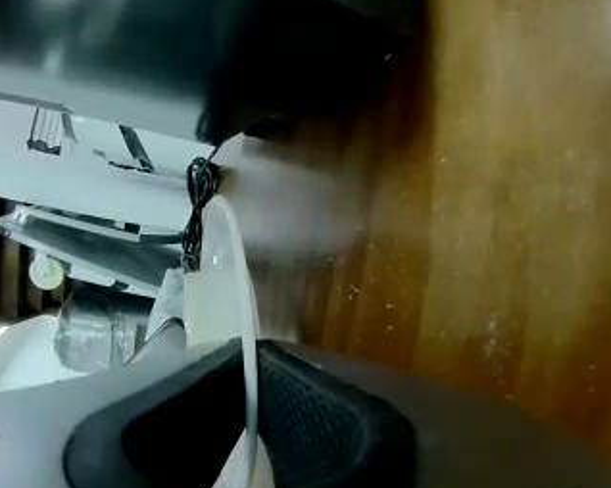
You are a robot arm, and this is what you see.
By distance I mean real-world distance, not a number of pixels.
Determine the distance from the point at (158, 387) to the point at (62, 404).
2.5 cm
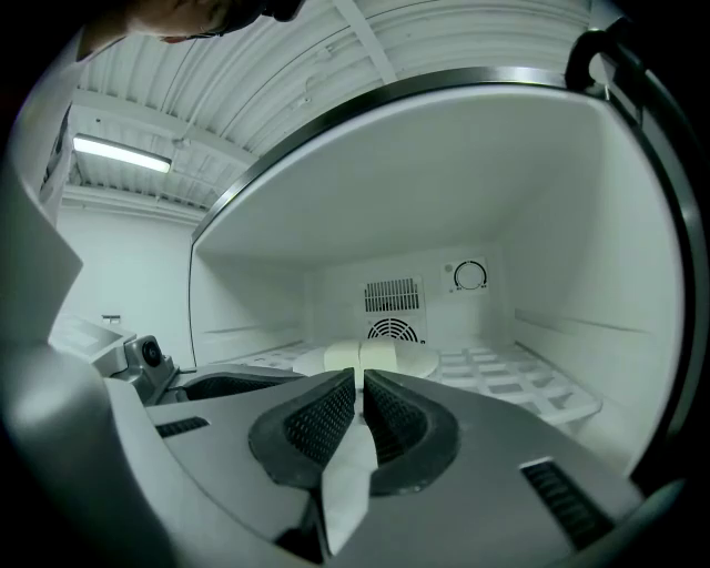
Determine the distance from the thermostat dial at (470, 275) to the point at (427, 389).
20.1 cm
